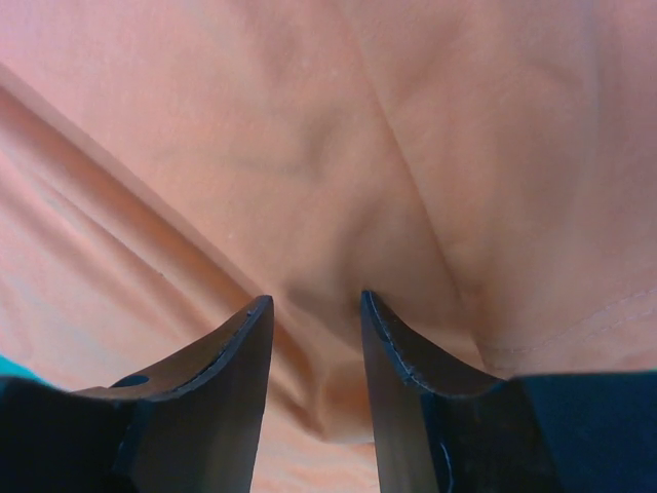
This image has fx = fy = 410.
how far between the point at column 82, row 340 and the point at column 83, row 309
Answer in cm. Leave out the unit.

2.9

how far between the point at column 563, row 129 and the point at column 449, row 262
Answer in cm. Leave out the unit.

5.0

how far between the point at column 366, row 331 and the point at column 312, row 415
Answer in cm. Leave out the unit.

8.4

